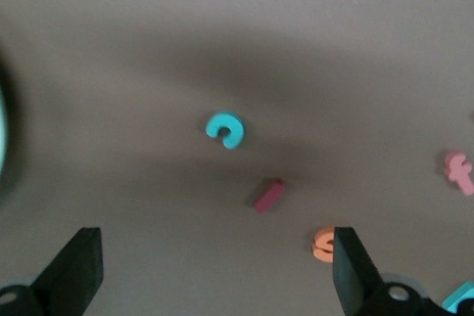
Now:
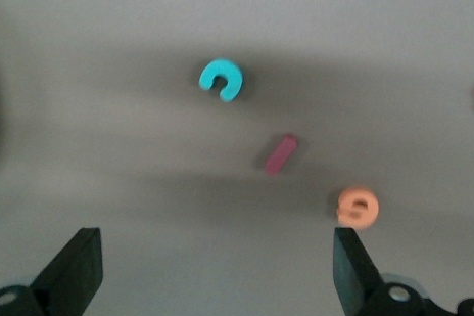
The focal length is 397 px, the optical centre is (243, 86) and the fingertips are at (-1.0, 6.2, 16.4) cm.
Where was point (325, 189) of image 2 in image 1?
[304, 228]
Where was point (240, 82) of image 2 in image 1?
[241, 135]
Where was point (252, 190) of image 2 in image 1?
[242, 224]
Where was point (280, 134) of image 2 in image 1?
[271, 179]
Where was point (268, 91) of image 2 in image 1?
[264, 142]
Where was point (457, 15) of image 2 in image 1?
[431, 94]
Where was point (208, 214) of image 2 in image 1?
[203, 240]
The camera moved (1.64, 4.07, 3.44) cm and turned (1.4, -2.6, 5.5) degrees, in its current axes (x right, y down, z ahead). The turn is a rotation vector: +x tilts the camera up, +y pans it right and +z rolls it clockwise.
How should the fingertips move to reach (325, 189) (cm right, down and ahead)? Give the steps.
In image 1: (304, 228)
Lens distortion: small
Corrected for the turn = (304, 228) rotated by (-1.4, 2.6, -5.5) degrees = (337, 233)
Disparity in y = 233 - 189 = 44 px
Pixels from centre = 233 - 86 = 147 px
Depth = (focal length * move down - pixels from centre * move ahead) / disparity = (397 * 4.07 - 147 * 3.44) / 44 = (1615.79 - 505.68) / 44 = 1110.11 / 44 = 25.2 cm
Right of the camera = (x - centre x) * depth / focal length = (325 - 243) * 25.2 / 397 = 5.2 cm
Down from the camera = (y - centre y) * depth / focal length = (189 - 86) * 25.2 / 397 = 6.5 cm
Offset = (right, down, depth) - fingertips = (5.2, 6.5, 25.2) - (-1.0, 6.2, 16.4) = (6.2, 0.3, 8.8) cm
If I closed now, would that point be between the fingertips? no
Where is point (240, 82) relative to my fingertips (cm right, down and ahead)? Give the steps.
In image 1: (241, 135)
Lens distortion: small
Corrected for the turn = (241, 135) rotated by (-1.4, 2.6, -5.5) degrees = (264, 144)
Disparity in y = 144 - 82 = 62 px
Pixels from centre = 144 - 86 = 58 px
Depth = (focal length * move down - pixels from centre * move ahead) / disparity = (397 * 4.07 - 58 * 3.44) / 62 = (1615.79 - 199.52) / 62 = 1416.27 / 62 = 22.8 cm
Right of the camera = (x - centre x) * depth / focal length = (240 - 243) * 22.8 / 397 = -0.2 cm
Down from the camera = (y - centre y) * depth / focal length = (82 - 86) * 22.8 / 397 = -0.2 cm
Offset = (right, down, depth) - fingertips = (-0.2, -0.2, 22.8) - (-1.0, 6.2, 16.4) = (0.8, -6.4, 6.4) cm
If I closed now, would that point be between the fingertips? no
